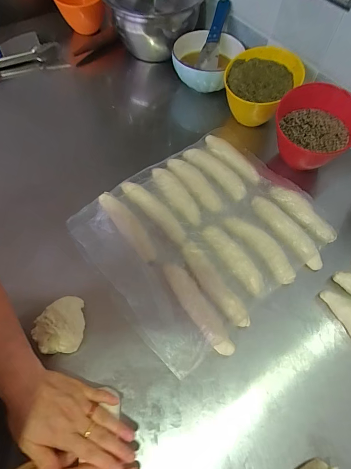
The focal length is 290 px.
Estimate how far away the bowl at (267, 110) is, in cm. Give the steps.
Endpoints: (223, 77), (305, 77)
Physical size ~ 19.1 cm
Size in the image = 305 - 223 = 82 px
Depth = focal length * physical size / size in the image = 290 * 19.1 / 82 = 67.5 cm
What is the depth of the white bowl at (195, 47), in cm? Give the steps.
Endpoints: (172, 50), (244, 50)
Physical size ~ 18.4 cm
Size in the image = 244 - 172 = 72 px
Depth = focal length * physical size / size in the image = 290 * 18.4 / 72 = 74.1 cm
